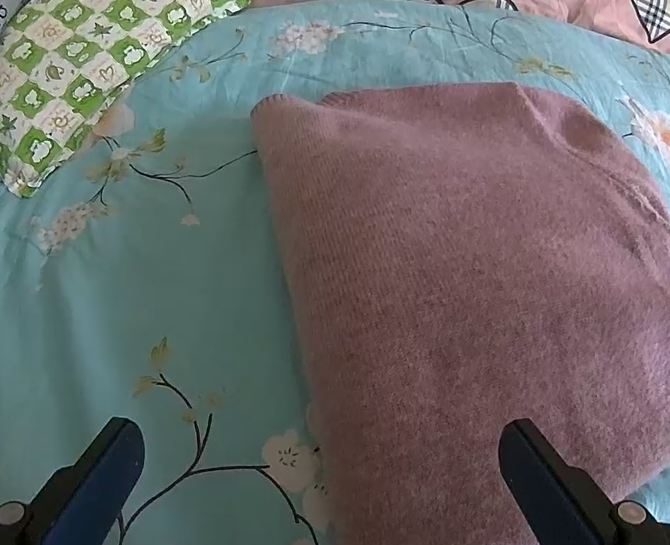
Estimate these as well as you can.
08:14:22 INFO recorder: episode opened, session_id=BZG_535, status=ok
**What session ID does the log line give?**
BZG_535

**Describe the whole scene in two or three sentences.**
A mauve knitted item lies on turquoise fabric printed with branches and pale flowers. A green and white checked fabric item with small cartoon figures is in the top left corner, and some pink fabric shows along the top edge. Two dark gripper fingers reach in from the bottom of the view.

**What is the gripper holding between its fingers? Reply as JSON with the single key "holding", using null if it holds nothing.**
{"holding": null}

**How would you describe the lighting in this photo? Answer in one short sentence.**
The lighting is soft and fairly even, with no harsh shadows.

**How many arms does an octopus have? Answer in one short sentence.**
An octopus has eight arms.

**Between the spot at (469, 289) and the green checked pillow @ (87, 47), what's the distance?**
44.5cm

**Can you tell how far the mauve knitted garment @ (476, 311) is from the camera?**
15.3cm

